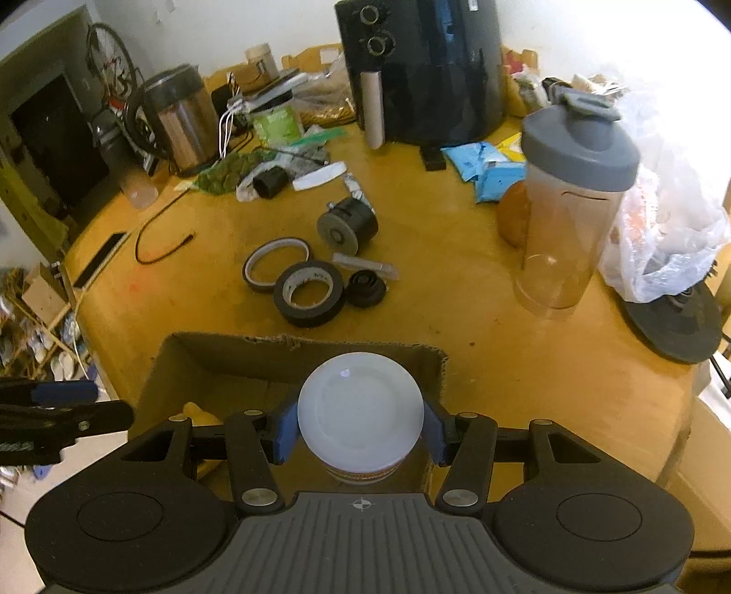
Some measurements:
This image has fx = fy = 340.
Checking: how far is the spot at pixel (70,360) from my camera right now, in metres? 1.352
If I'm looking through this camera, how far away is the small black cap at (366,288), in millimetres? 328
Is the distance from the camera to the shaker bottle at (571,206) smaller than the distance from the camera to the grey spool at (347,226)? yes
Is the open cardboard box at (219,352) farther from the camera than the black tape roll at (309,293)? no
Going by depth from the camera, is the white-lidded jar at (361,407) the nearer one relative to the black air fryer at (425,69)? yes
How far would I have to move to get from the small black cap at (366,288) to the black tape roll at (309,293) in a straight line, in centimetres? 7.4
